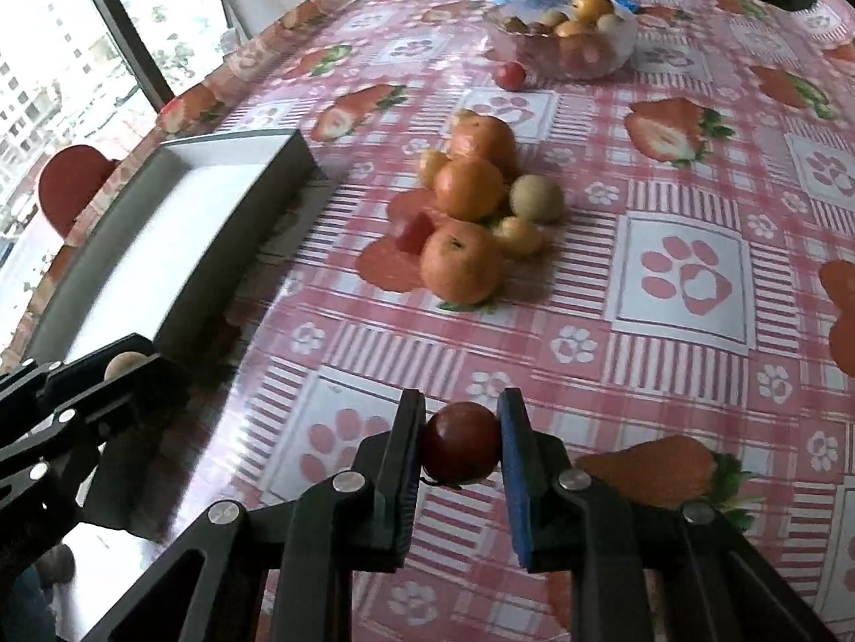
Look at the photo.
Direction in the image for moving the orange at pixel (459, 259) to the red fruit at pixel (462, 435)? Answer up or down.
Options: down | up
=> down
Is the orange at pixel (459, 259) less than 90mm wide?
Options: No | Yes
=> Yes
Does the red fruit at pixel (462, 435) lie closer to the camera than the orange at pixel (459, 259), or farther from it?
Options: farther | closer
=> closer
